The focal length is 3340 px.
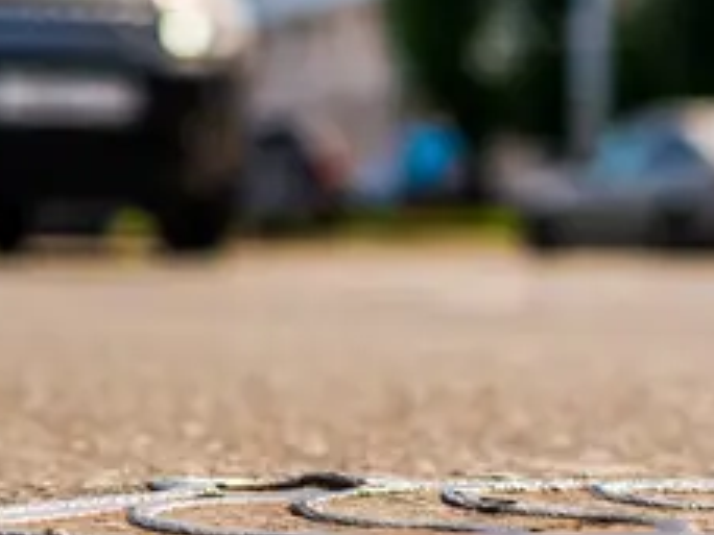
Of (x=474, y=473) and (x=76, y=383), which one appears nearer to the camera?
(x=474, y=473)

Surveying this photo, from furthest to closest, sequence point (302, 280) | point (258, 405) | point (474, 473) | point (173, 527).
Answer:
1. point (302, 280)
2. point (258, 405)
3. point (474, 473)
4. point (173, 527)

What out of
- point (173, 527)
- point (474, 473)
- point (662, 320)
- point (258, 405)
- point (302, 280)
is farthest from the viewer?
point (302, 280)

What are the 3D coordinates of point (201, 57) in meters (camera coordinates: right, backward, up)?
(-0.59, -12.80, 0.80)

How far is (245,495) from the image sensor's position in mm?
3983

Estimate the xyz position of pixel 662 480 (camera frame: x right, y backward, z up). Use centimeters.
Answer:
(39, -431, -27)

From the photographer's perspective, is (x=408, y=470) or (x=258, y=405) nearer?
(x=408, y=470)

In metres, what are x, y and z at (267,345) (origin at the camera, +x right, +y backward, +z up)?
(-0.22, -8.15, -0.19)

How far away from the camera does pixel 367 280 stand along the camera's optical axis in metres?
14.0

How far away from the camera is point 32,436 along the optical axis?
5325 mm

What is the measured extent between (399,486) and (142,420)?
164cm

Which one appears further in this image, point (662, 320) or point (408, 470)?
point (662, 320)

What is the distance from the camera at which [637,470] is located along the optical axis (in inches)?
187

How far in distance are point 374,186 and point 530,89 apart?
24519 mm

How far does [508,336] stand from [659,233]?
50.5 feet

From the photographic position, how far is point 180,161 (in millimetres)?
12998

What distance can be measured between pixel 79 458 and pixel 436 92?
44.0 metres

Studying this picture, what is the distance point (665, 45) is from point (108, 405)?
3553 cm

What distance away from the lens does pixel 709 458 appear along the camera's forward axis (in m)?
5.01

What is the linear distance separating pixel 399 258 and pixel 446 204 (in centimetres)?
2655

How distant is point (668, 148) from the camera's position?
24157 mm

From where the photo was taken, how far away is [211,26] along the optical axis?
42.1 feet

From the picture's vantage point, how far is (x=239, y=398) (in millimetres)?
6283
